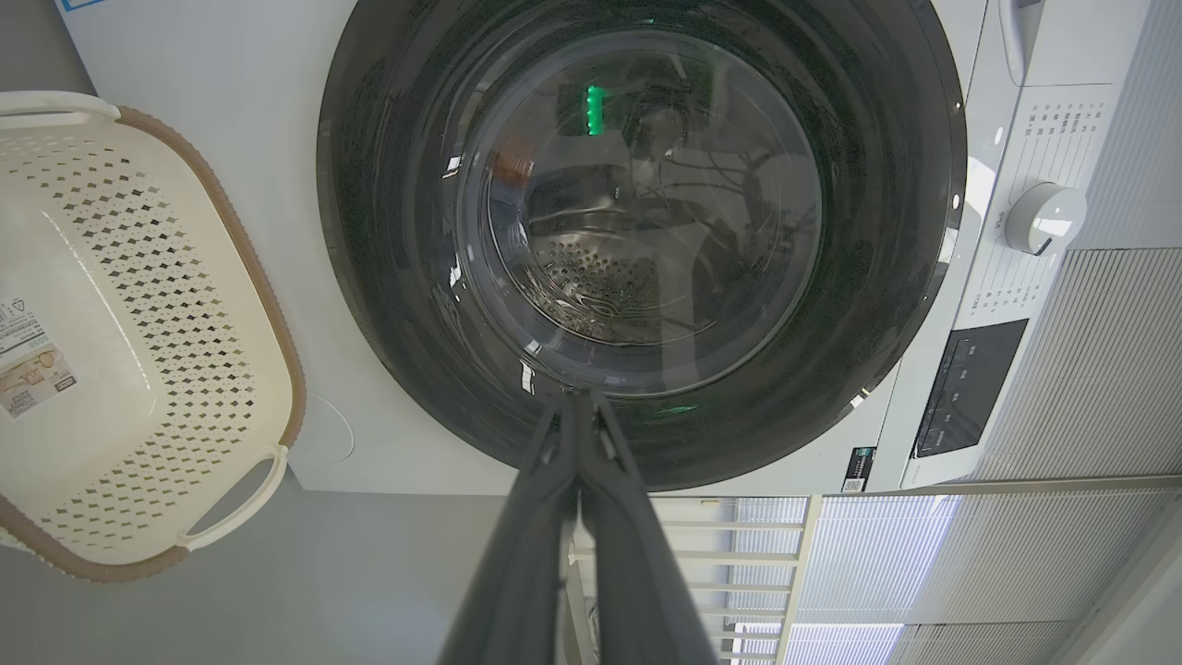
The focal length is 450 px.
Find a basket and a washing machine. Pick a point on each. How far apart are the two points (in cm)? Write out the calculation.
Basket: at (153, 381), depth ≈ 41.6 cm
Washing machine: at (712, 209), depth ≈ 37.1 cm
Offset in the image plane ≈ 53.3 cm
Depth offset = 41.6 − 37.1 = 4.5 cm
Total distance = √(offset in the image plane² + depth offset²) = √(53.3² + 4.5²) = 53.5 cm
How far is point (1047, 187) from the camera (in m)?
0.321
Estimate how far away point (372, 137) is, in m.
0.322
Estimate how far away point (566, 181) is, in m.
0.377
